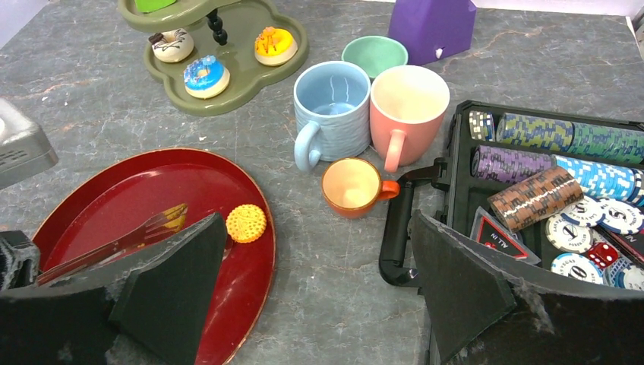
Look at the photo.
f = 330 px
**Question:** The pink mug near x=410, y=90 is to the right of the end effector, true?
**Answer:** yep

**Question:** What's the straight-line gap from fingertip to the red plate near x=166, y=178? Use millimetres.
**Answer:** around 359 millimetres

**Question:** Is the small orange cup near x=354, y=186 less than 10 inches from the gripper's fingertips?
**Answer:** yep

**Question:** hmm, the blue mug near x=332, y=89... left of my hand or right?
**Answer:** right

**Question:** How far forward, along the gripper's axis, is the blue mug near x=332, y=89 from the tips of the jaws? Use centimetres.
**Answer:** around 28.4 centimetres

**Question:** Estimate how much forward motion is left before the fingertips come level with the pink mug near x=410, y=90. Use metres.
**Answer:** around 0.232 metres

